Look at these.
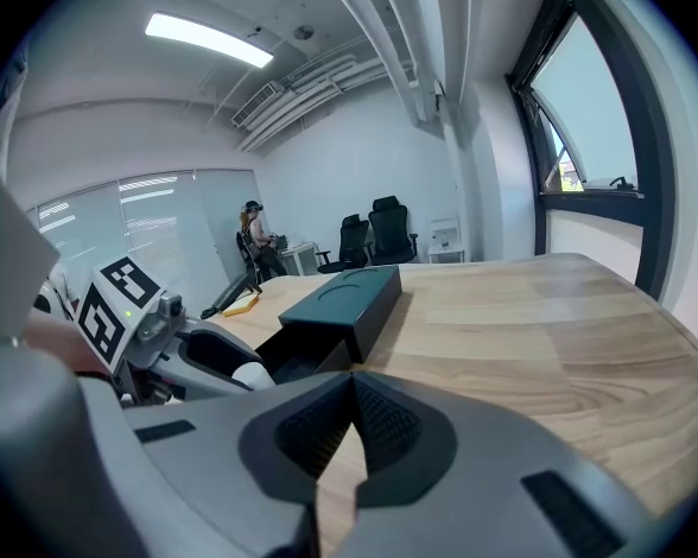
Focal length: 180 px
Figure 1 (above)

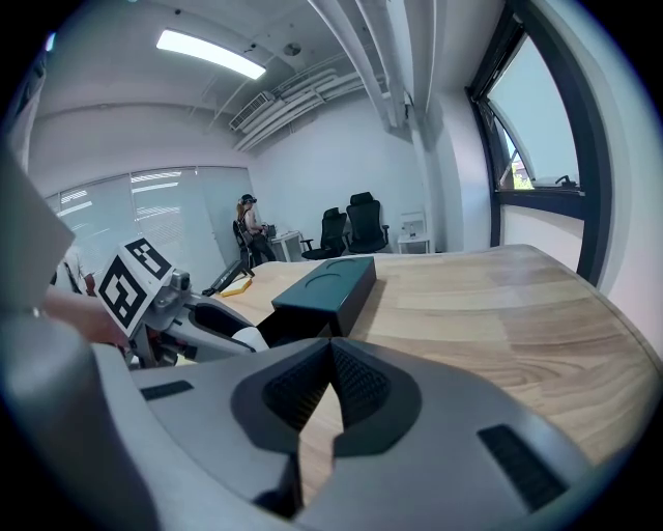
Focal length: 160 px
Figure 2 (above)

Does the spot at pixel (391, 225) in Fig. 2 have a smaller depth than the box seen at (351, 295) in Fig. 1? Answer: nope
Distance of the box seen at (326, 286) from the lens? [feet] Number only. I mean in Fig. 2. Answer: 1.0
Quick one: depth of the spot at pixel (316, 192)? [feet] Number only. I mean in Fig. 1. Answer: 8.9
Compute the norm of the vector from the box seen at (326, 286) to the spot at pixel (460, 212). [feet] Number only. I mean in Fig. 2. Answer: 4.6
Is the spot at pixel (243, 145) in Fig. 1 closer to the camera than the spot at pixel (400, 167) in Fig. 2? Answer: nope
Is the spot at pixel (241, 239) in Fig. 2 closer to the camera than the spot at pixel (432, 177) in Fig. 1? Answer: nope
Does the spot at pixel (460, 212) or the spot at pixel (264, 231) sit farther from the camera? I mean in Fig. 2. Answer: spot at pixel (264, 231)
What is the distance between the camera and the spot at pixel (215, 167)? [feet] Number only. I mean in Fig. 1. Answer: 7.3
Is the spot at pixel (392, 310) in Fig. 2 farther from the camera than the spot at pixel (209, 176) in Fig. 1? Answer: nope
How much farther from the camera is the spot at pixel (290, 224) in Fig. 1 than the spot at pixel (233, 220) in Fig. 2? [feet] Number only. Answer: 1.6
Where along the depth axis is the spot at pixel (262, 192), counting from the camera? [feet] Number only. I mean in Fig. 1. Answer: 10.0
